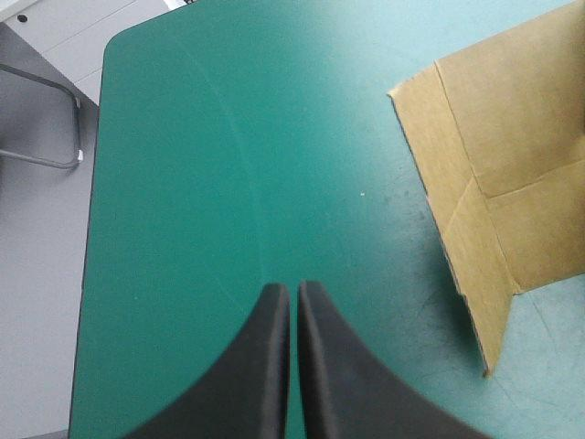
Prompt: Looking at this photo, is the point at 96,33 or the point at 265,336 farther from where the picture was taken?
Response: the point at 96,33

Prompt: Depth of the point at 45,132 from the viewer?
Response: approximately 191.3 cm

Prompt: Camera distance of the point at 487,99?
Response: approximately 31.0 cm

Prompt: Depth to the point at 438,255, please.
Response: approximately 37.0 cm

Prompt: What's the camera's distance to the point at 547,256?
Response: approximately 34.1 cm

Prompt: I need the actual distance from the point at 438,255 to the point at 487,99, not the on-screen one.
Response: approximately 13.0 cm

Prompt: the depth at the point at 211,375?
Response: approximately 7.6 cm

